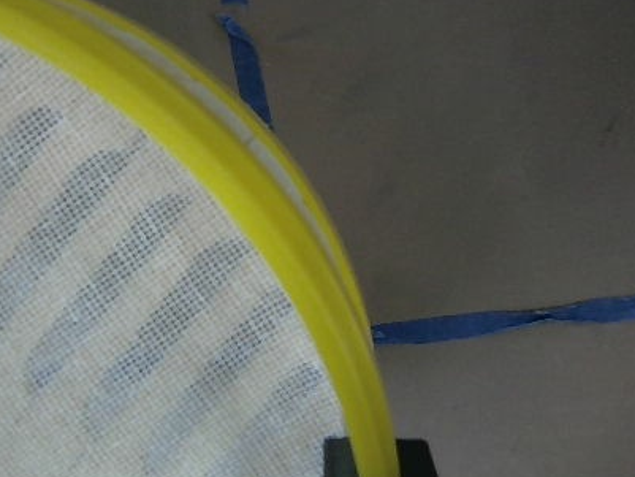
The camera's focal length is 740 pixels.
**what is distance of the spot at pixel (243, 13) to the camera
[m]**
0.27 m

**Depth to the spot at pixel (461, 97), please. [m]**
0.26 m

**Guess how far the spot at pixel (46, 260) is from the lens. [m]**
0.17 m

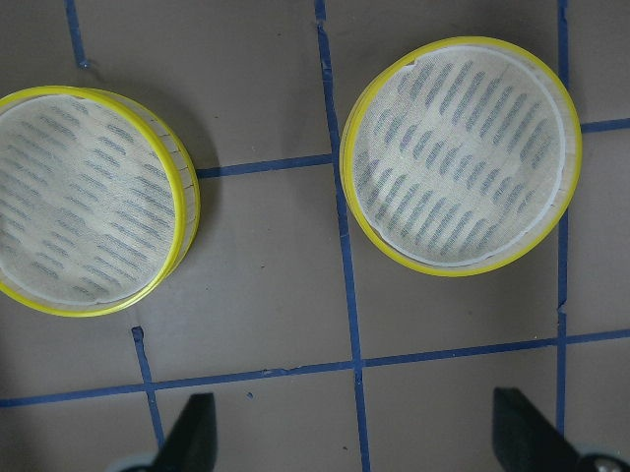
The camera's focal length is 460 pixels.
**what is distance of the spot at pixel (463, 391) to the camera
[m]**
0.54 m

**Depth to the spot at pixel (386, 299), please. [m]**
0.51 m

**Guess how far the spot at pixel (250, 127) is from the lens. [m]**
0.47 m

